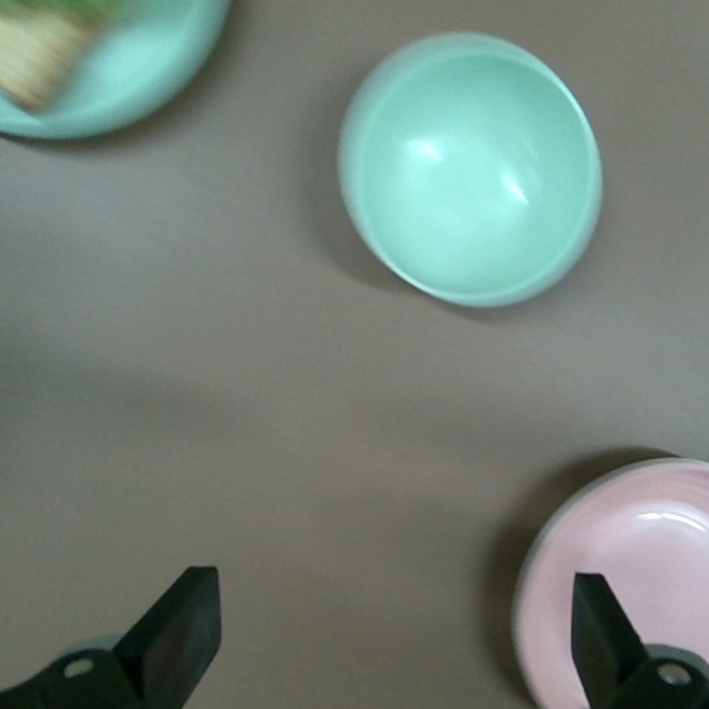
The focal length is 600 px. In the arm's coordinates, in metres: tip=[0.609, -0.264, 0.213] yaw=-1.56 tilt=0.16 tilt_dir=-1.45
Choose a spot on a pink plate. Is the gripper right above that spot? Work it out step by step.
Pink plate: at (702, 559)
Spot straight below the gripper: (365, 455)
Error right in the picture ≈ 0.219 m
Error up in the picture ≈ -0.079 m
Picture right, in the arm's axes = (cos(yaw), sin(yaw)) = (cos(-1.56), sin(-1.56)) = (0.011, -1.000)
Picture up, in the arm's axes = (-sin(yaw), cos(yaw)) = (1.000, 0.011)
Move = error right × picture right + error up × picture up = 0.219 × (0.011, -1.000) + (-0.079) × (1.000, 0.011) = (-0.077, -0.220) m
New position = tip + move = (0.609, -0.264) + (-0.077, -0.220) = (0.532, -0.484) m
Distance to move = √((-0.077)² + (-0.220)²) = 0.233 m
Lined up (within 0.02 m)? 0.233 ≥ 0.02, so no
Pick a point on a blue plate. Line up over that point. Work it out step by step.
Blue plate: at (153, 50)
Spot straight below the gripper: (365, 455)
Error right in the picture ≈ -0.109 m
Error up in the picture ≈ 0.232 m
Picture right, in the arm's axes = (cos(yaw), sin(yaw)) = (cos(-1.56), sin(-1.56)) = (0.011, -1.000)
Picture up, in the arm's axes = (-sin(yaw), cos(yaw)) = (1.000, 0.011)
Move = error right × picture right + error up × picture up = -0.109 × (0.011, -1.000) + 0.232 × (1.000, 0.011) = (0.231, 0.112) m
New position = tip + move = (0.609, -0.264) + (0.231, 0.112) = (0.840, -0.152) m
Distance to move = √(0.231² + 0.112²) = 0.257 m
Lined up already (within 0.02 m)? 0.257 ≥ 0.02, so no
